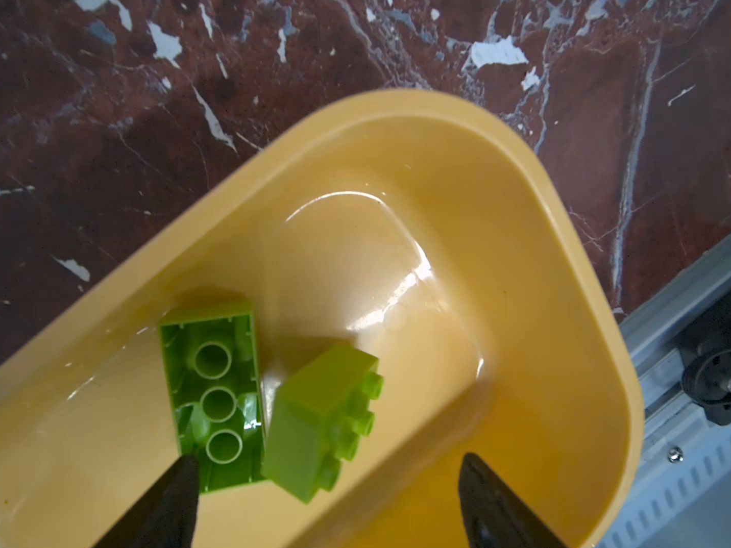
* **measured depth of pixel 147,160:** 12.0 cm
* **range delta pixel 518,437 minus pixel 111,429:** 3.0 cm
* **closer to viewer the yellow tub at 529,198 vs pixel 670,203:** the yellow tub at 529,198
* **pixel 310,155 distance to camera:** 7.7 cm
* **pixel 349,229 z-depth:** 14.4 cm
* **pixel 546,483 depth value:** 14.2 cm
